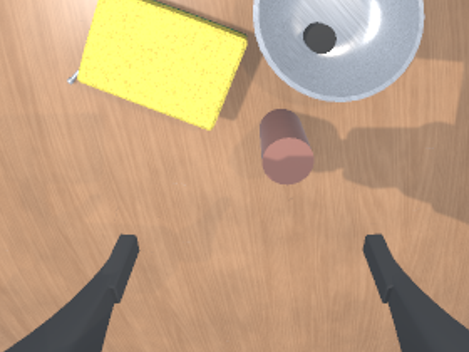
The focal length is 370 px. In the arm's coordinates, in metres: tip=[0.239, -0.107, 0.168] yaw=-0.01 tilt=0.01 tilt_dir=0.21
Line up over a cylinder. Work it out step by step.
Cylinder: pixel (285, 148)
Spot straight below the gripper: (249, 109)
Gap right in the image ~ 0.019 m
Gap up in the image ~ -0.006 m
Image right, in the arm's axes = (cos(yaw), sin(yaw)) = (cos(-0.01), sin(-0.01)) = (1.000, -0.010)
Image up, in the arm's axes = (-sin(yaw), cos(yaw)) = (0.010, 1.000)
Move = gap right * image right + gap up * image up = 0.019 * (1.000, -0.010) + (-0.006) * (0.010, 1.000) = (0.019, -0.006) m
New position = tip + move = (0.239, -0.107) + (0.019, -0.006) = (0.258, -0.113) m
Distance to move = sqrt(0.019**2 + (-0.006)**2) = 0.01992 m
Lined up before moving (within 0.02 m)? 0.01992 < 0.02, so yes
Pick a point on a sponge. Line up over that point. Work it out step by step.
Sponge: pixel (161, 57)
Spot straight below the gripper: (249, 109)
Gap right in the image ~ -0.048 m
Gap up in the image ~ 0.040 m
Image right, in the arm's axes = (cos(yaw), sin(yaw)) = (cos(-0.01), sin(-0.01)) = (1.000, -0.010)
Image up, in the arm's axes = (-sin(yaw), cos(yaw)) = (0.010, 1.000)
Move = gap right * image right + gap up * image up = -0.048 * (1.000, -0.010) + 0.040 * (0.010, 1.000) = (-0.048, 0.040) m
New position = tip + move = (0.239, -0.107) + (-0.048, 0.040) = (0.191, -0.067) m
Distance to move = sqrt((-0.048)**2 + 0.040**2) = 0.062 m
Lined up before moving (within 0.02 m)? 0.062 >= 0.02, so no
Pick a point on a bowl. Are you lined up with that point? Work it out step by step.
Bowl: pixel (347, 0)
Spot straight below the gripper: (249, 109)
Gap right in the image ~ 0.059 m
Gap up in the image ~ 0.072 m
Image right, in the arm's axes = (cos(yaw), sin(yaw)) = (cos(-0.01), sin(-0.01)) = (1.000, -0.010)
Image up, in the arm's axes = (-sin(yaw), cos(yaw)) = (0.010, 1.000)
Move = gap right * image right + gap up * image up = 0.059 * (1.000, -0.010) + 0.072 * (0.010, 1.000) = (0.060, 0.071) m
New position = tip + move = (0.239, -0.107) + (0.060, 0.071) = (0.299, -0.036) m
Distance to move = sqrt(0.060**2 + 0.071**2) = 0.093 m
Lined up (within 0.02 m)? 0.093 >= 0.02, so no
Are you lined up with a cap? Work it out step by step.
Cap: pixel (319, 37)
Spot straight below the gripper: (249, 109)
Gap right in the image ~ 0.040 m
Gap up in the image ~ 0.049 m
Image right, in the arm's axes = (cos(yaw), sin(yaw)) = (cos(-0.01), sin(-0.01)) = (1.000, -0.010)
Image up, in the arm's axes = (-sin(yaw), cos(yaw)) = (0.010, 1.000)
Move = gap right * image right + gap up * image up = 0.040 * (1.000, -0.010) + 0.049 * (0.010, 1.000) = (0.040, 0.049) m
New position = tip + move = (0.239, -0.107) + (0.040, 0.049) = (0.279, -0.058) m
Distance to move = sqrt(0.040**2 + 0.049**2) = 0.063 m
Lined up (within 0.02 m)? 0.063 >= 0.02, so no
